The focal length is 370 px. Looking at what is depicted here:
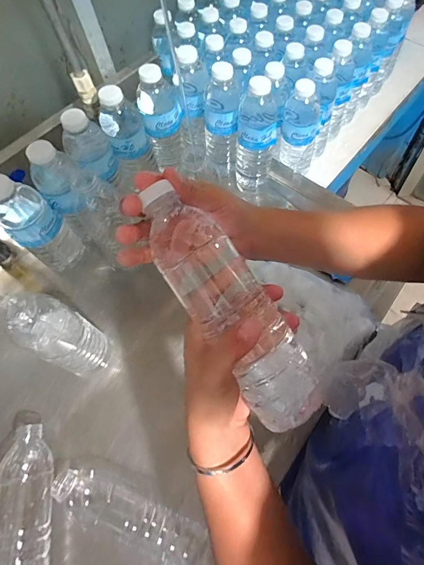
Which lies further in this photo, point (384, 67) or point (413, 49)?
point (413, 49)

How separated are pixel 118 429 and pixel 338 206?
480 millimetres

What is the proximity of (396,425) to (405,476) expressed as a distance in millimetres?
30

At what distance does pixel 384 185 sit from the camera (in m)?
1.631

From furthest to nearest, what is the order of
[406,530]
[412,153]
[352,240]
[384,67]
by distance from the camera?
[412,153], [384,67], [352,240], [406,530]

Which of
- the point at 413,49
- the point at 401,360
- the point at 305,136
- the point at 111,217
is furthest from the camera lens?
the point at 413,49

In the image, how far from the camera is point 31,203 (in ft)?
1.627

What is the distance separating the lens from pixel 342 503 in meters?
0.311

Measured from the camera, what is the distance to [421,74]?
0.881 m

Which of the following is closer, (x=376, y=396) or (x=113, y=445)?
(x=376, y=396)

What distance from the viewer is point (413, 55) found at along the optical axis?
33.42 inches

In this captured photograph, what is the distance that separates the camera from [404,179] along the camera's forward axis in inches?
61.32

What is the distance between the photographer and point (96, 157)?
1.717 feet

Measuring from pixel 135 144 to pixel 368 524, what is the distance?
0.523 metres

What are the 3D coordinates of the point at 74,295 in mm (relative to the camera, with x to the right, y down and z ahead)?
(-209, 13, 607)

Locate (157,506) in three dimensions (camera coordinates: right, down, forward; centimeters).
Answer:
(-5.9, 25.5, 48.5)

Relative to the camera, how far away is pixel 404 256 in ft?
1.219

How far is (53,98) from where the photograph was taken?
0.668 metres

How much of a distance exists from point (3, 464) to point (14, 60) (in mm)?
598

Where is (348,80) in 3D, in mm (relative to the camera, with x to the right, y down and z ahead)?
(257, -381, 620)

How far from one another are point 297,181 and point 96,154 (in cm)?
34.7

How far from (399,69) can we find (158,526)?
44.22 inches

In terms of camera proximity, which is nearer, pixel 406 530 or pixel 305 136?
pixel 406 530
